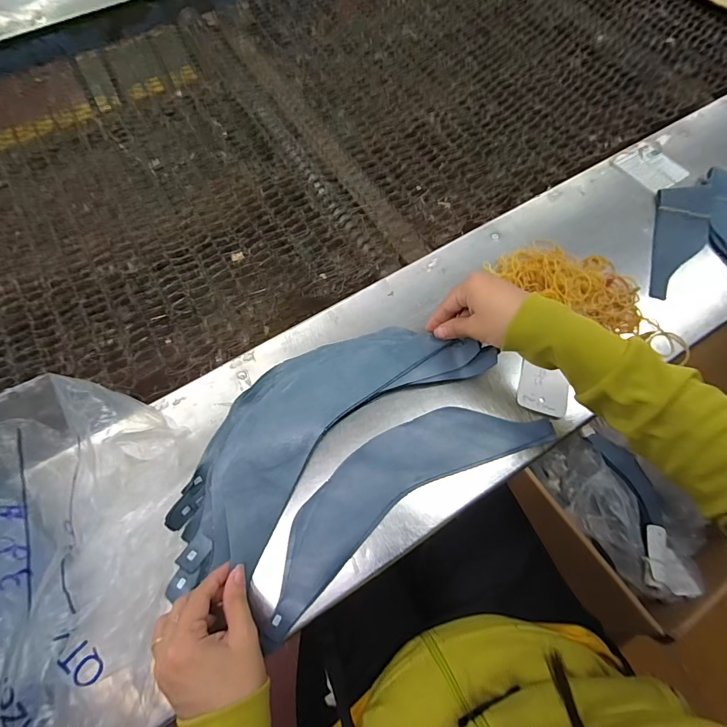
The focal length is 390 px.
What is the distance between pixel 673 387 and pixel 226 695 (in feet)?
1.281

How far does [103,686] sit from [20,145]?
0.749 m

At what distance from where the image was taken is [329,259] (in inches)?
20.78

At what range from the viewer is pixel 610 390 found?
12.06 inches

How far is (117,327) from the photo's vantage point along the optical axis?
1.633ft

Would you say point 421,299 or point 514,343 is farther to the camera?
point 421,299

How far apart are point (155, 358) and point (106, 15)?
751mm

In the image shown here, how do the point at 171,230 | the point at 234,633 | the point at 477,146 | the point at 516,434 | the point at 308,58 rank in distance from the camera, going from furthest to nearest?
1. the point at 308,58
2. the point at 477,146
3. the point at 171,230
4. the point at 516,434
5. the point at 234,633

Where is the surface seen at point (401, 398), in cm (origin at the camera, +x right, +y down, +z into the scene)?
(4.0, 3.7, 41.9)

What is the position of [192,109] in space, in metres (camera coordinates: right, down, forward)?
(-0.280, -0.415, 0.643)

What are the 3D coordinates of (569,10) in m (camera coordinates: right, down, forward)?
(0.392, -0.674, 0.752)

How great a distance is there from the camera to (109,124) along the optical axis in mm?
633

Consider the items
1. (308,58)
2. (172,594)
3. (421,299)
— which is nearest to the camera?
(172,594)

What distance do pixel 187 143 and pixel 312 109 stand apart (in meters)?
0.209

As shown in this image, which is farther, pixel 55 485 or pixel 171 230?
pixel 171 230

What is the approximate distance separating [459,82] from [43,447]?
2.599 feet

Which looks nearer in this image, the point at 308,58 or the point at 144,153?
the point at 144,153

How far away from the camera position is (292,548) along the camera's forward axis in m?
0.364

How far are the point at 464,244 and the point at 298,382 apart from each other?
0.911 feet

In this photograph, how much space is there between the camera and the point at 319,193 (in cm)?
57.7

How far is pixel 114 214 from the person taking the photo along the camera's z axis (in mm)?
567

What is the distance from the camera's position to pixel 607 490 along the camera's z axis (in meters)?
0.877

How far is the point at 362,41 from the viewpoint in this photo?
0.719 metres
